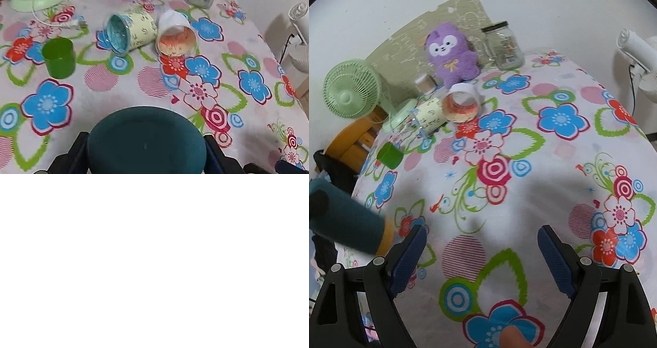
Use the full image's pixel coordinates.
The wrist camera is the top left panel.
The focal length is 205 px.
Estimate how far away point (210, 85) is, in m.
0.344
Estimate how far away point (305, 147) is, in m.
0.284
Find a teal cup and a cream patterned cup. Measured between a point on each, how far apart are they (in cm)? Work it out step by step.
Teal cup: at (146, 155), depth ≈ 9.3 cm
Cream patterned cup: at (129, 32), depth ≈ 31.4 cm
Gap across the image ≈ 11.6 cm
Depth gap = 31.4 - 9.3 = 22.1 cm
Total distance = √(gap across the image² + depth gap²) = √(11.6² + 22.1²) = 25.0 cm
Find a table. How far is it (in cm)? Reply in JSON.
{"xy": [109, 84], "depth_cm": 31.7}
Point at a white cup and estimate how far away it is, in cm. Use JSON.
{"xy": [176, 35], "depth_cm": 40.7}
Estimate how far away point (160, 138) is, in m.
0.101
